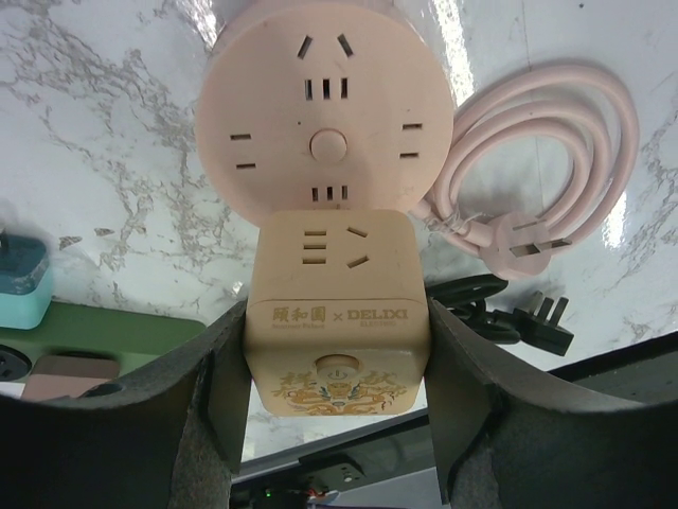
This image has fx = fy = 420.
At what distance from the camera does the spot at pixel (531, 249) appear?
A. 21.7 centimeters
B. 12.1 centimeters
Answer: A.
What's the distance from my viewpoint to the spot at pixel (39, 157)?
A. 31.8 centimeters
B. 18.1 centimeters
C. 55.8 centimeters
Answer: B.
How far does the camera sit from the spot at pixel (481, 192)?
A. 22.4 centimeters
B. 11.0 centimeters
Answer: A.
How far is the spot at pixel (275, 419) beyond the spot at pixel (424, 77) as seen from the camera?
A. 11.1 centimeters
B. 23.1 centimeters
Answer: B.
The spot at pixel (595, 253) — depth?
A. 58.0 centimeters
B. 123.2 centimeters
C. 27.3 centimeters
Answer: C.
